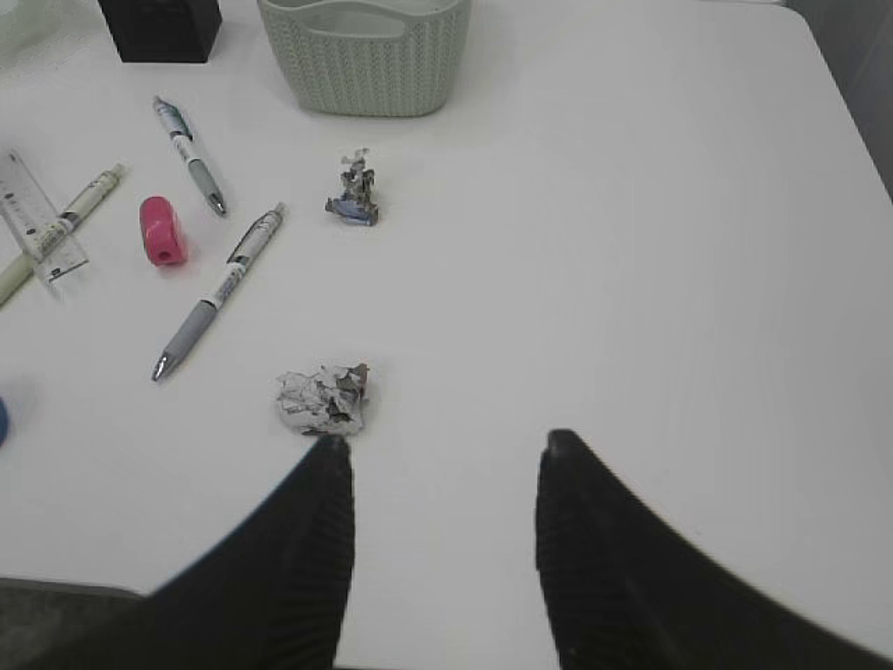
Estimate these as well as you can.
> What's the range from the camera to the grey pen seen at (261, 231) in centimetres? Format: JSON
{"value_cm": 45.1}
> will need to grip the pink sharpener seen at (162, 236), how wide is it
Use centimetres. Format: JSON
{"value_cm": 2.2}
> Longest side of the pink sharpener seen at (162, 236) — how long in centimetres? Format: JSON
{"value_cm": 4.2}
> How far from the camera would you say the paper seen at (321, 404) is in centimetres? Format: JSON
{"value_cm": 35.3}
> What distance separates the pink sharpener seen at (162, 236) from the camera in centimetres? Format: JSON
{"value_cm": 41.9}
